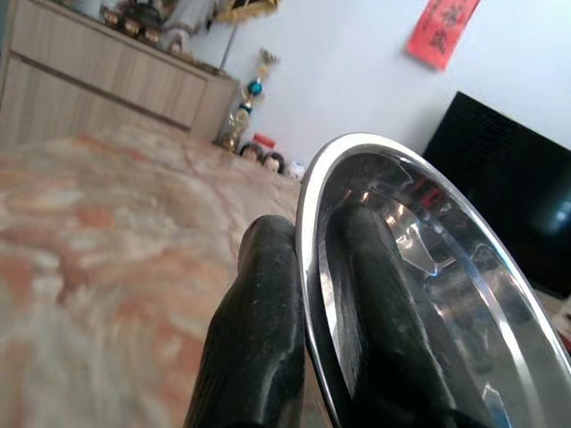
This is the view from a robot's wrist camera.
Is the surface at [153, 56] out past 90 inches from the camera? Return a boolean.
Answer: false
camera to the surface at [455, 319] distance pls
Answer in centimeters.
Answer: 17.2 centimeters
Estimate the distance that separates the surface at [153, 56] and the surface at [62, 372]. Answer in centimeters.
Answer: 103.7 centimeters
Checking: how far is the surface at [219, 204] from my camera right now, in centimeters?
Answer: 64.5 centimeters
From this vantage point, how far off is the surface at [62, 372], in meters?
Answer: 0.238 meters
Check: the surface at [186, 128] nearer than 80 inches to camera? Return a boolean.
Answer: true
